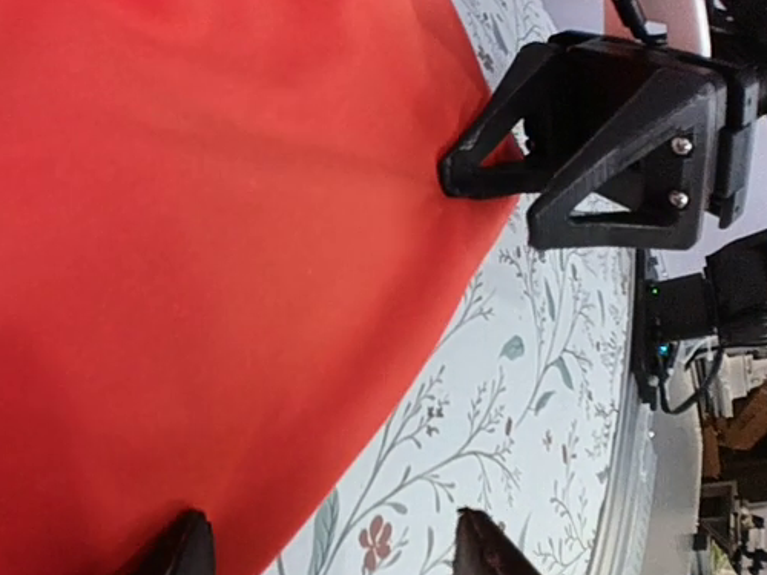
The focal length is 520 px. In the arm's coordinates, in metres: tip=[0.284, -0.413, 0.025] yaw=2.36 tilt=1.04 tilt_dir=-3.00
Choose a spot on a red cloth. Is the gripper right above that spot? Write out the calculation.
Red cloth: pixel (123, 215)
Going straight down, the gripper lands at: (265, 520)
Error right in the image ≈ -0.041 m
Error up in the image ≈ 0.059 m
Image right, in the arm's axes = (cos(yaw), sin(yaw)) = (cos(2.36), sin(2.36)) = (-0.710, 0.704)
Image up, in the arm's axes = (-sin(yaw), cos(yaw)) = (-0.704, -0.710)
Move = error right × image right + error up × image up = -0.041 × (-0.710, 0.704) + 0.059 × (-0.704, -0.710) = (-0.012, -0.071) m
Goal = tip + move = (0.284, -0.413) + (-0.012, -0.071) = (0.272, -0.484) m
Length of the move = √((-0.012)² + (-0.071)²) = 0.072 m
Lined up (within 0.02 m)? 0.072 ≥ 0.02, so no
